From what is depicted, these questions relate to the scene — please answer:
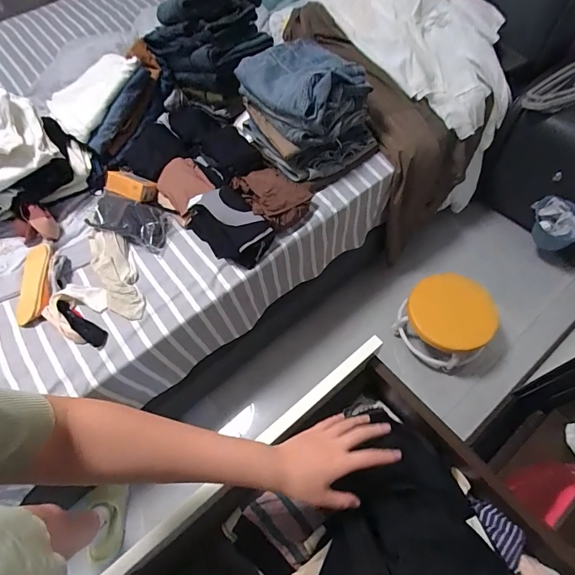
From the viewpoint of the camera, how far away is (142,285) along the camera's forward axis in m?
0.90

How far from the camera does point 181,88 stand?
1.11 m

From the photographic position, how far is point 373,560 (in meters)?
0.45

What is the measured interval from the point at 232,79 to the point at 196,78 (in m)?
0.12

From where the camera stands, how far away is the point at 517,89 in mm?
1203

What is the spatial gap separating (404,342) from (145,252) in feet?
2.78

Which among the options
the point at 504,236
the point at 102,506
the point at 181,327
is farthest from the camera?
the point at 504,236

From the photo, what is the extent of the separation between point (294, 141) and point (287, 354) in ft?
2.17

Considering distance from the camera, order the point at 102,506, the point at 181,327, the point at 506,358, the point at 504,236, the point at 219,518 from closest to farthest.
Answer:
1. the point at 219,518
2. the point at 181,327
3. the point at 102,506
4. the point at 506,358
5. the point at 504,236

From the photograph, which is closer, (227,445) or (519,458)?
(227,445)

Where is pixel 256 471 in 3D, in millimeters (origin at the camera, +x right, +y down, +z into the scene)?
(-32, 187, 375)

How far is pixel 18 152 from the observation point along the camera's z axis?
87.1 centimetres

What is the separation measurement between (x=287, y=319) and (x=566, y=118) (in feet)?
3.50

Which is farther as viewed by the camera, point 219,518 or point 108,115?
point 108,115

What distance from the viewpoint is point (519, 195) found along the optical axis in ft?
4.38

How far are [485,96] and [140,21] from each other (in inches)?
48.18

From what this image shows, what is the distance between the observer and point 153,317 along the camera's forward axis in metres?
0.86

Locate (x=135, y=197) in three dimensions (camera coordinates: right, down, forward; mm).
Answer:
(-411, -244, 999)

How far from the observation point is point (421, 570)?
44.1 centimetres

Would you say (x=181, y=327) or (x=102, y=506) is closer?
(x=181, y=327)

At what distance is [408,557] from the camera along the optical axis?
1.477 ft

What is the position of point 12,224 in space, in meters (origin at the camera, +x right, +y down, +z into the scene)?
(-0.731, -0.168, 0.981)

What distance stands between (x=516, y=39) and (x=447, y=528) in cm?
129.9
